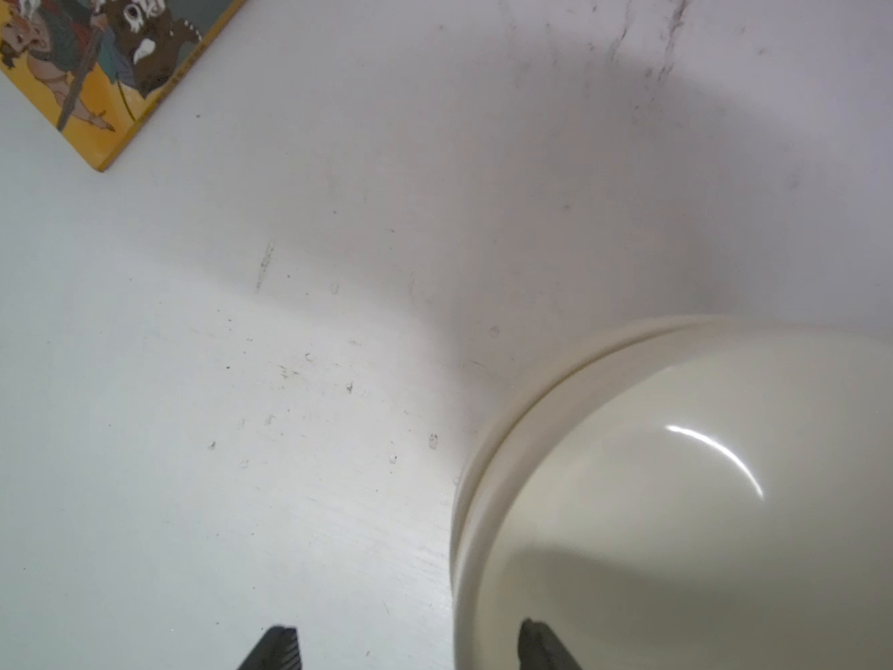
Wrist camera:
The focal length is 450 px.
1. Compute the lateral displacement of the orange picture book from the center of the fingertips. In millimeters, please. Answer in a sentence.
The left/right displacement of the orange picture book relative to the tool tip is 107 mm left.
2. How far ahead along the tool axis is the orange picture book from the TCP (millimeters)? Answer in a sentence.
Along the tool axis, the orange picture book sits beyond the tool tip by 123 mm.
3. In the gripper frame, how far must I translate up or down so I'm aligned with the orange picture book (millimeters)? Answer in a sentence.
In the end effector frame, the vertical misalignment between the approach axis and the orange picture book is 114 mm up.
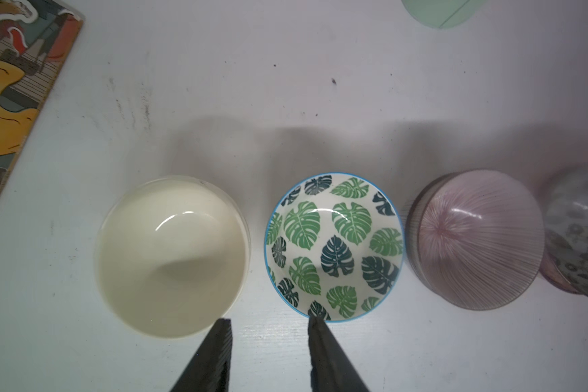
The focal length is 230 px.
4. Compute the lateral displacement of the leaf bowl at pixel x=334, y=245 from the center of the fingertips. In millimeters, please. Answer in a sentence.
The left/right displacement of the leaf bowl at pixel x=334, y=245 relative to the tool tip is 67 mm right.
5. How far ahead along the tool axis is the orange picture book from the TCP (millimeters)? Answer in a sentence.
Along the tool axis, the orange picture book sits beyond the tool tip by 221 mm.
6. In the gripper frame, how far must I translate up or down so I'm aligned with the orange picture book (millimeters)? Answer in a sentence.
In the end effector frame, the vertical misalignment between the approach axis and the orange picture book is 122 mm up.
